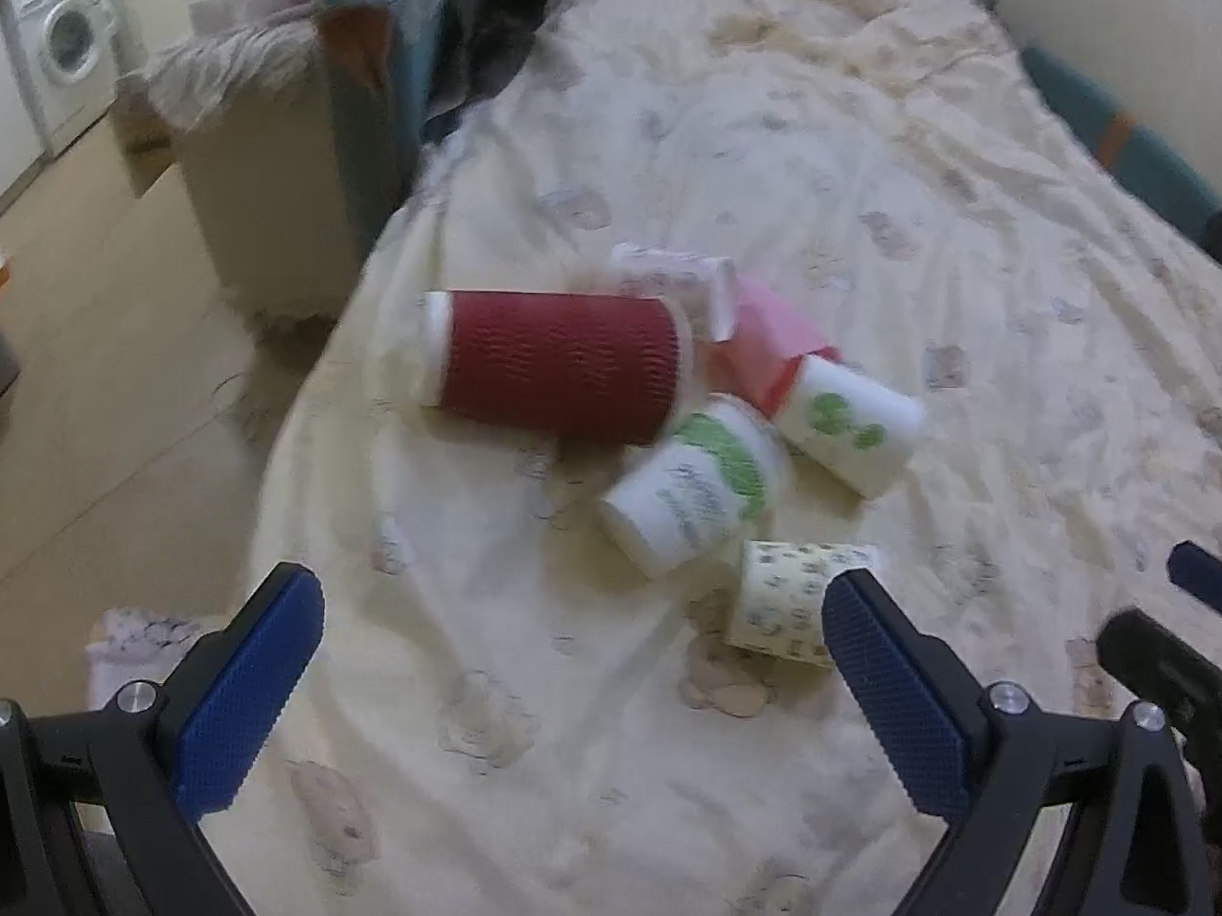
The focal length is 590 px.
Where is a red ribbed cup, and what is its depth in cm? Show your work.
Location: (564, 364)
Endpoints: (439, 358), (685, 374)
Apparent size = √((685 − 439)² + (374 − 358)²) = 247 px
True size ≈ 12.2 cm
Distance = focal length × true size ÷ apparent size = 590 × 12.2 ÷ 247 = 29.1 cm
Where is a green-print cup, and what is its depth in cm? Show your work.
Location: (724, 468)
Endpoints: (628, 553), (770, 426)
Apparent size = √((770 − 628)² + (553 − 426)²) = 191 px
True size ≈ 9.5 cm
Distance = focal length × true size ÷ apparent size = 590 × 9.5 ÷ 191 = 29.3 cm
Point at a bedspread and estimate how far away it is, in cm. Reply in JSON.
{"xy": [521, 762], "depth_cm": 21.6}
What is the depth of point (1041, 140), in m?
0.76
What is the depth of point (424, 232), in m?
0.39
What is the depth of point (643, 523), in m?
0.27
